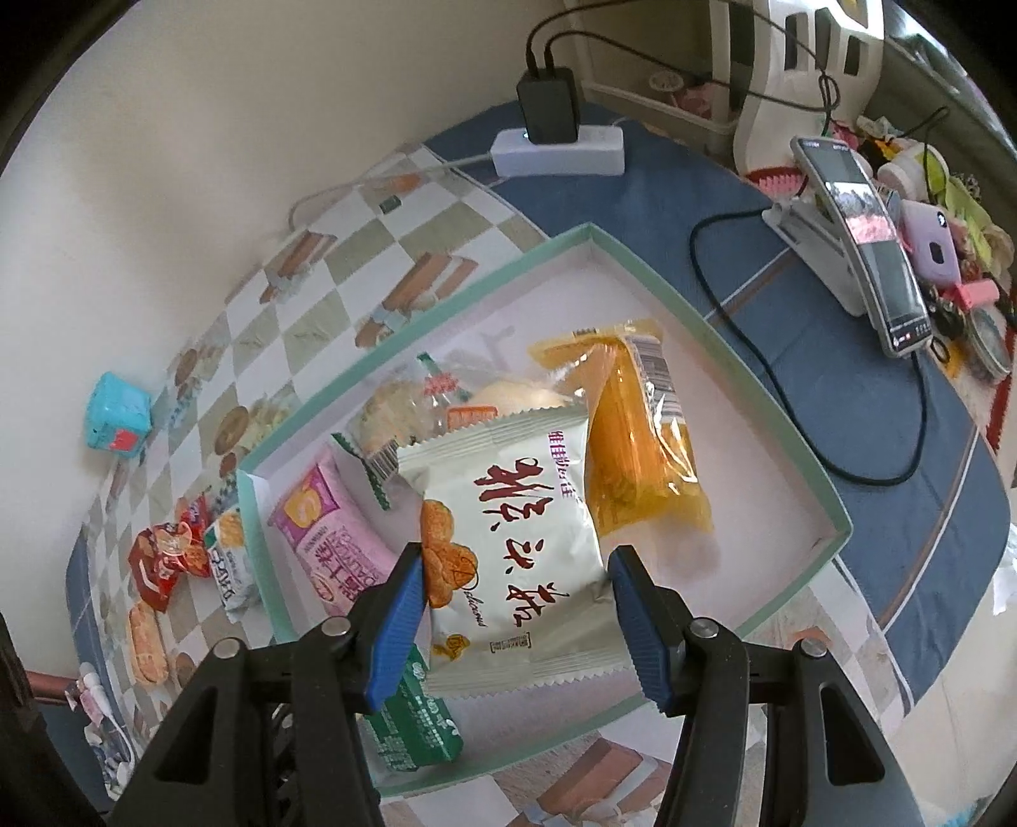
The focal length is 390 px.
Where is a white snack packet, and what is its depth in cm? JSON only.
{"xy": [520, 598], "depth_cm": 10.6}
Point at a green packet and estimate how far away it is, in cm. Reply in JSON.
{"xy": [414, 730], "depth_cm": 15.3}
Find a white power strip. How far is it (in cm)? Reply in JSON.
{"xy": [598, 153], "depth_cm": 25.2}
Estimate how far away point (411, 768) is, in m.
0.146
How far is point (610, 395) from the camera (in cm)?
15.8
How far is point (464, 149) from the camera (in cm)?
33.0
